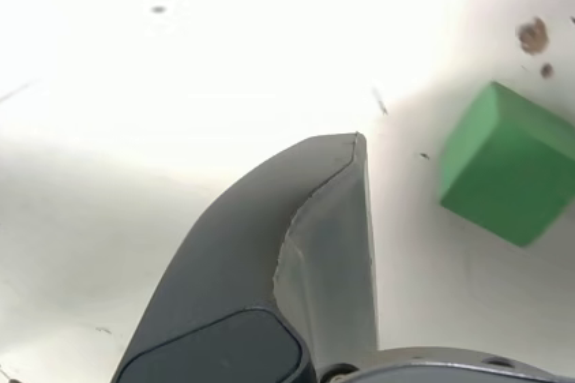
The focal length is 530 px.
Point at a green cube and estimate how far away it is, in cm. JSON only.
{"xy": [515, 161], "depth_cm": 18.3}
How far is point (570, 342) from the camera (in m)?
0.277
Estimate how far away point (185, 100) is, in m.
0.232
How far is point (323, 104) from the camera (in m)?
0.225
